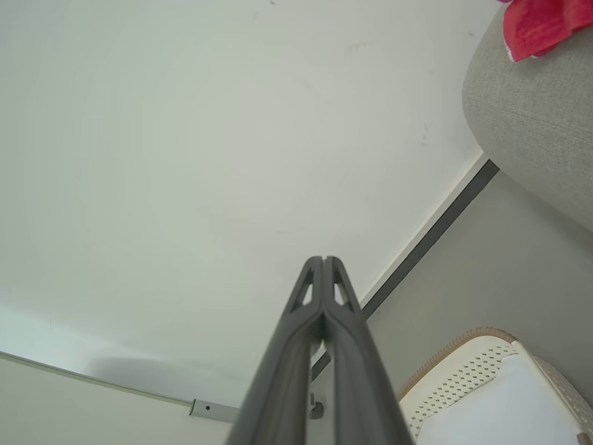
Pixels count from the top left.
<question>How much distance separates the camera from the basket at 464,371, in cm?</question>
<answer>~44.6 centimetres.</answer>
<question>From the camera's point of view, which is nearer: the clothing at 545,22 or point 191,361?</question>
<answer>The clothing at 545,22.</answer>
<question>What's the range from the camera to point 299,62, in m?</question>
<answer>~0.588 metres.</answer>
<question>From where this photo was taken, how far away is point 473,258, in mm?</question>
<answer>~642 millimetres.</answer>
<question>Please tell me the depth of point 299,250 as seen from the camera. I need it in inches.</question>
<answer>~31.4 inches.</answer>
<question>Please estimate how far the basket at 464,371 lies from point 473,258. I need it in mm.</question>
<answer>~285 millimetres.</answer>
